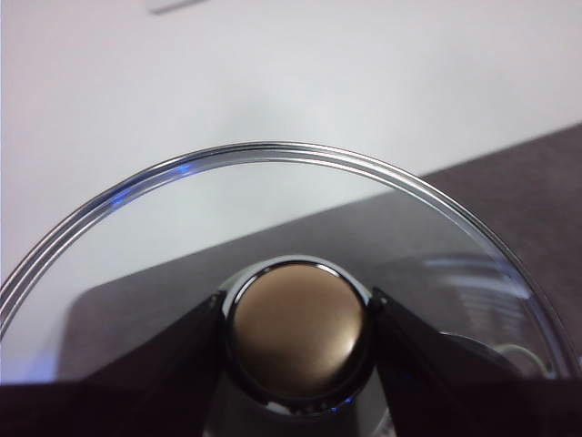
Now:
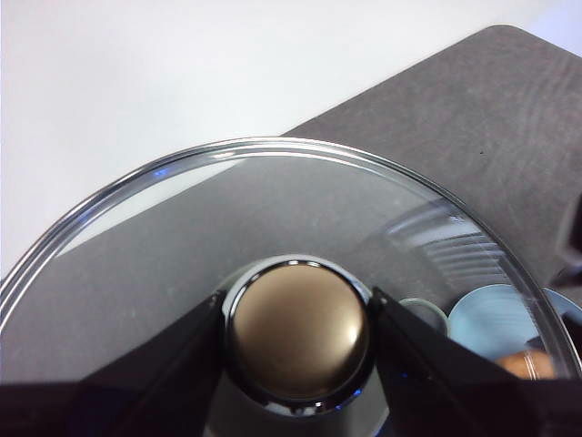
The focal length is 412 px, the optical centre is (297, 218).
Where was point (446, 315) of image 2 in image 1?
hidden
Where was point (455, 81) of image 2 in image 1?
out of view
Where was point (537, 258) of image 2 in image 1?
out of view
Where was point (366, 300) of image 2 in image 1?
on the gripper
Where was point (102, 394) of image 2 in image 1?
on the gripper
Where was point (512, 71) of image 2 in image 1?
out of view
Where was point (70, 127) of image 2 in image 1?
hidden
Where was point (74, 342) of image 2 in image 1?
hidden
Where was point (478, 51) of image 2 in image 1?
out of view
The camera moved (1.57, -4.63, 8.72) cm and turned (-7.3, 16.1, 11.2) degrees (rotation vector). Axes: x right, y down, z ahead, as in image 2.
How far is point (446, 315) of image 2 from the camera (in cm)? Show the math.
Match in image 1: hidden, so can't triangulate
Depth by eye: about 55.7 cm
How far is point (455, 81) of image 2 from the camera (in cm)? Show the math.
Match in image 1: out of view, so can't triangulate
Depth by eye: about 91.1 cm
